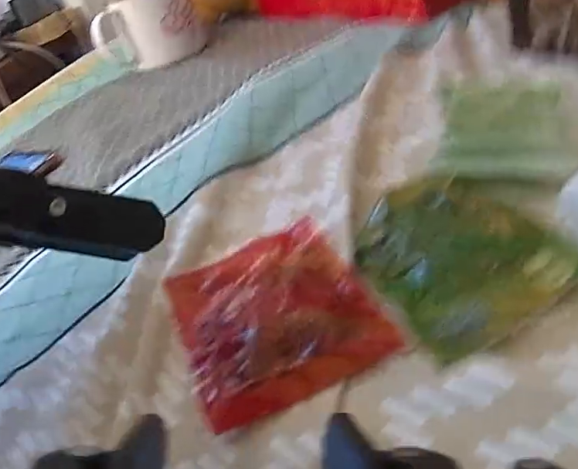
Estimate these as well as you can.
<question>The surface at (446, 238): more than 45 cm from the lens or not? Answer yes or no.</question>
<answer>No.</answer>
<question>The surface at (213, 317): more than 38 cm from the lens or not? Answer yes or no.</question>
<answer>No.</answer>
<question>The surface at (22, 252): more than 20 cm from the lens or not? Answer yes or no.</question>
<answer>Yes.</answer>
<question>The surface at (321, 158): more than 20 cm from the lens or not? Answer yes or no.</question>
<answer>Yes.</answer>
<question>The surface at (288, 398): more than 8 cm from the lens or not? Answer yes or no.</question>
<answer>Yes.</answer>
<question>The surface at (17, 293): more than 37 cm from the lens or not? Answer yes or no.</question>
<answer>No.</answer>
